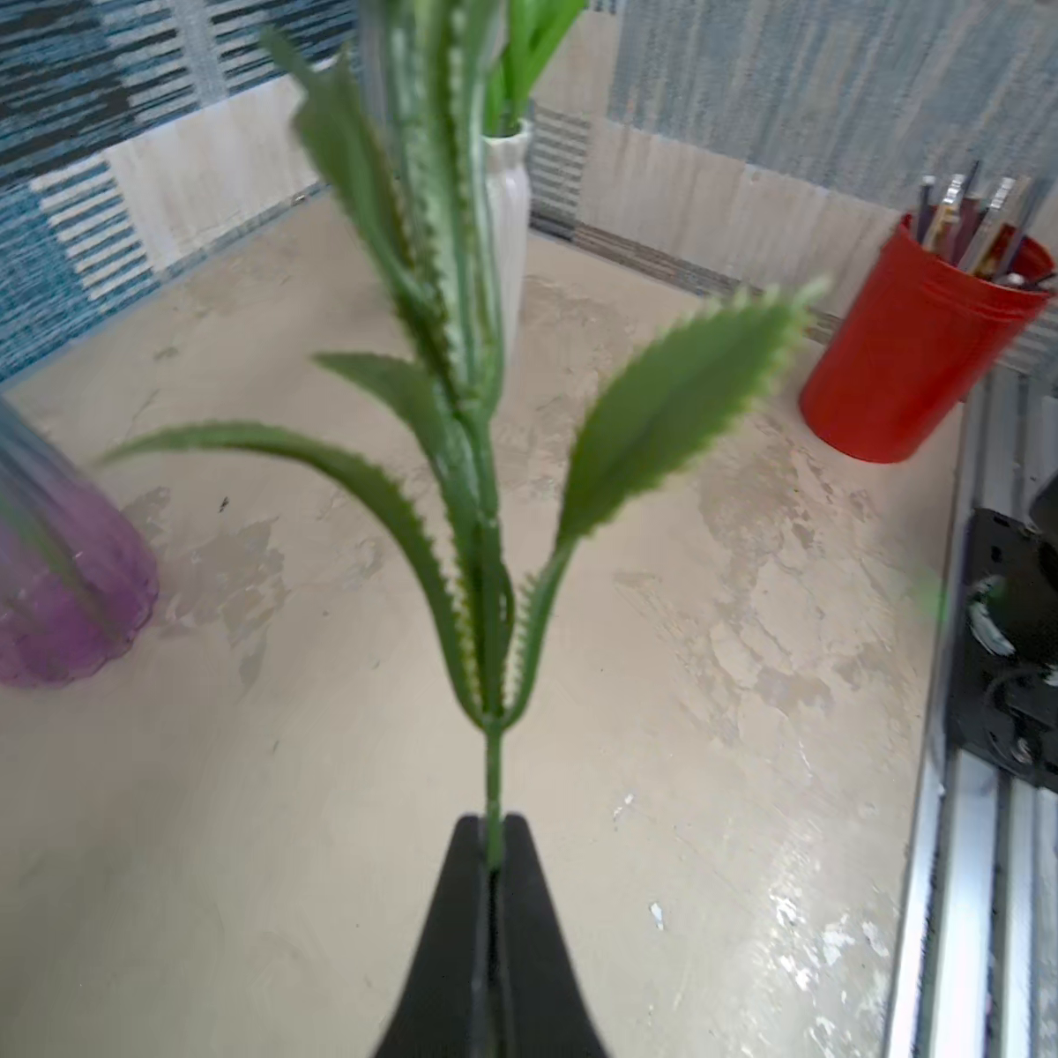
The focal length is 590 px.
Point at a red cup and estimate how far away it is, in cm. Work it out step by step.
Position in the image: (929, 324)
Endpoints: (861, 458), (966, 273)
Size in pixels = sqrt((966 - 861)^2 + (458 - 273)^2) = 213 px
Physical size ≈ 14.9 cm
Distance from the camera = focal length * physical size / size in pixels = 590 * 14.9 / 213 = 41.3 cm
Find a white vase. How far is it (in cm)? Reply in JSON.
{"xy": [506, 152], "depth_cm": 40.1}
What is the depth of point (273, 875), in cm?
30.1
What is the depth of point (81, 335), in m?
0.536
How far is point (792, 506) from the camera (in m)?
0.468
